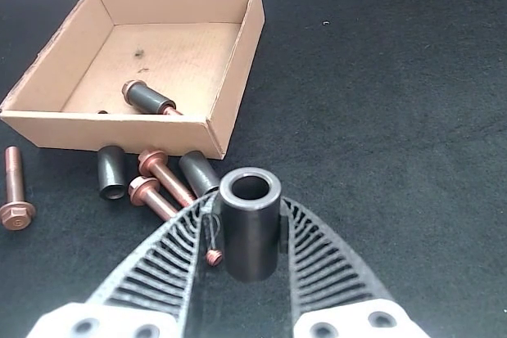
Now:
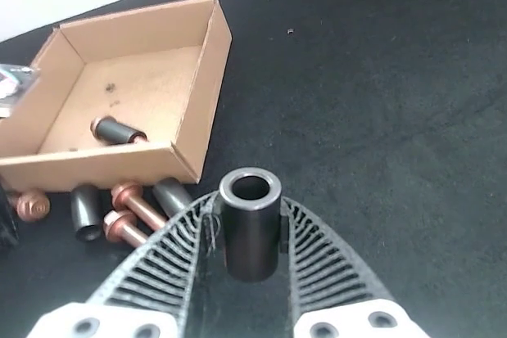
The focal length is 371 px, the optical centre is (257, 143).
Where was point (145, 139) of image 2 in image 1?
[176, 110]
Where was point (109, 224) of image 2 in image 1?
[134, 188]
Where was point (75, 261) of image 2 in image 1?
[96, 217]
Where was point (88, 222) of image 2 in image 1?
[114, 182]
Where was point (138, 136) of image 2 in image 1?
[169, 106]
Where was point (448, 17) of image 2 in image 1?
[483, 33]
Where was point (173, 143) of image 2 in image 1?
[207, 119]
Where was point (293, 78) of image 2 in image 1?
[324, 70]
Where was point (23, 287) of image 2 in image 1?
[43, 235]
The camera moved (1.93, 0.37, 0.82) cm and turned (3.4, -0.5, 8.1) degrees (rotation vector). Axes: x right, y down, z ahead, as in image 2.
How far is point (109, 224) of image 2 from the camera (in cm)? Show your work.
Match in image 1: (134, 188)
Lens distortion: small
With the camera's turn undone = (134, 188) rotated by (-3.4, 0.5, -8.1) degrees = (145, 227)
Disparity in x = 145 - 109 = 36 px
Pixels from centre = 145 - 257 = -112 px
Depth = (focal length × move right - pixels from centre × move ahead) / disparity = (371 × 1.93 - (-112) × 0.82) / 36 = (716.03 - (-91.84)) / 36 = 807.87 / 36 = 22.4 cm
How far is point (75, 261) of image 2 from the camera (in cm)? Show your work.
Match in image 1: (96, 217)
Lens distortion: small
With the camera's turn undone = (96, 217) rotated by (-3.4, 0.5, -8.1) degrees = (111, 262)
Disparity in x = 111 - 75 = 36 px
Pixels from centre = 111 - 257 = -146 px
Depth = (focal length × move right - pixels from centre × move ahead) / disparity = (371 × 1.93 - (-146) × 0.82) / 36 = (716.03 - (-119.72)) / 36 = 835.75 / 36 = 23.2 cm
